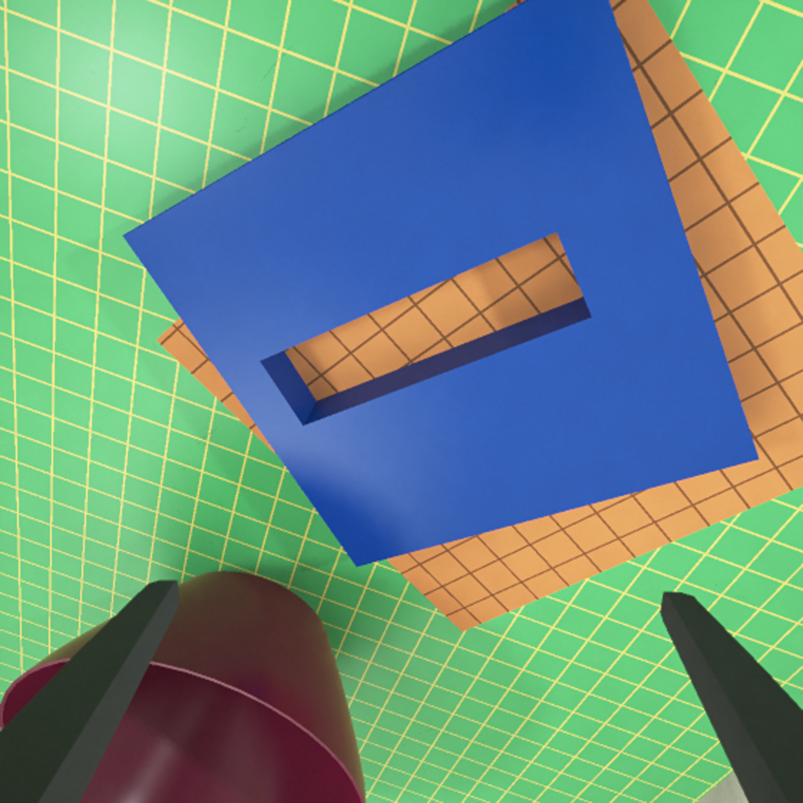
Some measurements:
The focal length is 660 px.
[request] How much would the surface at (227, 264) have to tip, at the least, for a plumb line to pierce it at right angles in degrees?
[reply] 0 deg
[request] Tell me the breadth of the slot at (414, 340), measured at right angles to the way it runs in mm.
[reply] 40 millimetres
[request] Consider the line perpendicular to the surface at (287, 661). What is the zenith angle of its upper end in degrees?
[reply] 65 deg
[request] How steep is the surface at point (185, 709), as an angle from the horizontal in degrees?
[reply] 62 deg
